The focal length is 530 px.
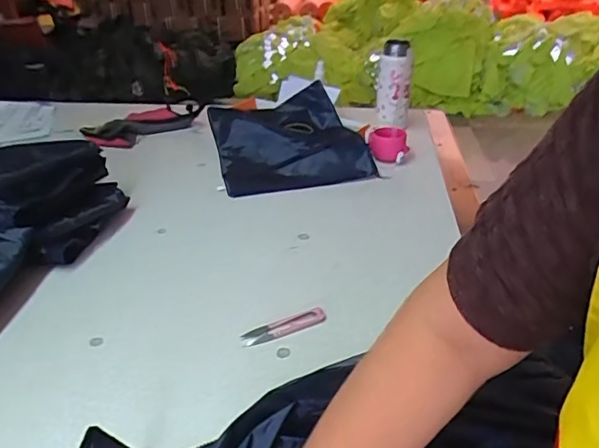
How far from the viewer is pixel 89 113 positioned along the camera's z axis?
51.91 inches

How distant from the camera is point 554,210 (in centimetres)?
27.9

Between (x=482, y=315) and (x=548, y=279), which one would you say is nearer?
(x=548, y=279)

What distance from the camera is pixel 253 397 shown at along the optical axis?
55.0 cm

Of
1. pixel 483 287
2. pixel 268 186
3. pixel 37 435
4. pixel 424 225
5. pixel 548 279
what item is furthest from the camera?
pixel 424 225

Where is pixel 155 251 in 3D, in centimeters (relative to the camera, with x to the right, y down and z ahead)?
(-22.0, 4.2, 80.6)

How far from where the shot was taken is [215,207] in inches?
35.05

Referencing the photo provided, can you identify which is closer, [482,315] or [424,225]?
[482,315]

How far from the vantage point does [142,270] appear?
777 mm

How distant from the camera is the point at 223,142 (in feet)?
3.49

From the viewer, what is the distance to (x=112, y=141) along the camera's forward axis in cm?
108.3

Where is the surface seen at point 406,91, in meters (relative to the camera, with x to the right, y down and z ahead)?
(0.229, -0.283, 1.128)

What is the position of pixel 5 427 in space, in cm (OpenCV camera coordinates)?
(-28.3, 19.6, 50.8)

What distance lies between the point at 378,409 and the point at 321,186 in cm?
62.9

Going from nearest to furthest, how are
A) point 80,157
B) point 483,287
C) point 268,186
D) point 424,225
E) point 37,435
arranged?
point 483,287
point 37,435
point 80,157
point 268,186
point 424,225

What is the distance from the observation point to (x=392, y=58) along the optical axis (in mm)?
1121

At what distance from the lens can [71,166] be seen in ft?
2.69

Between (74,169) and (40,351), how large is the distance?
33.2cm

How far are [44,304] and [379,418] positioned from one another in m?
0.48

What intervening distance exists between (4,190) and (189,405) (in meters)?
0.45

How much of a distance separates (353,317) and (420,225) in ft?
0.75

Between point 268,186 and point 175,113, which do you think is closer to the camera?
point 268,186

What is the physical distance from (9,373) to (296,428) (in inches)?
12.88
